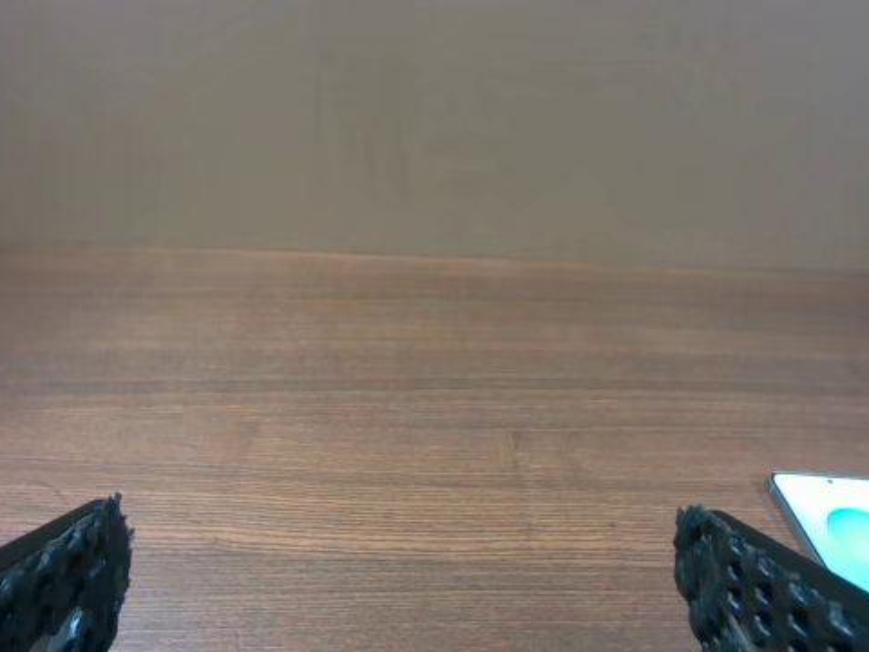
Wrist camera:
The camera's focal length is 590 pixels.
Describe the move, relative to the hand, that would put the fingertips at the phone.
9.7 inches right, 6.7 inches down and 6.6 inches forward
